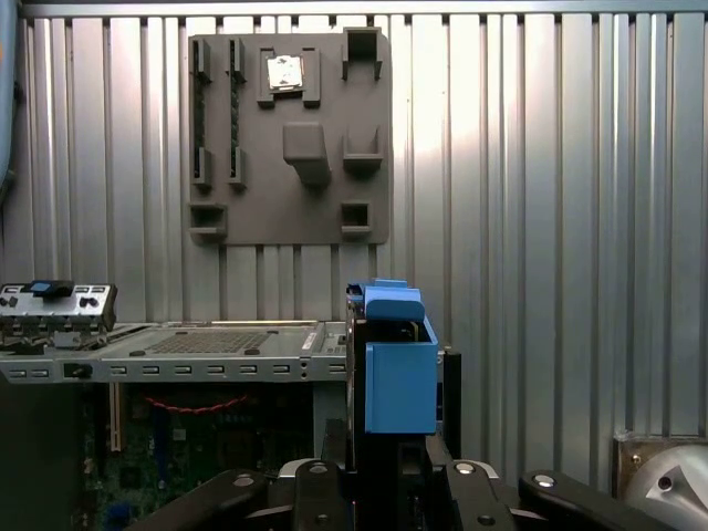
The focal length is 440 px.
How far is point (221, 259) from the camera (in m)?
0.466
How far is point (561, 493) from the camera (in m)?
0.099
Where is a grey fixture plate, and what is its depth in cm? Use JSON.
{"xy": [288, 144], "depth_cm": 31.7}
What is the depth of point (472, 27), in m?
0.462
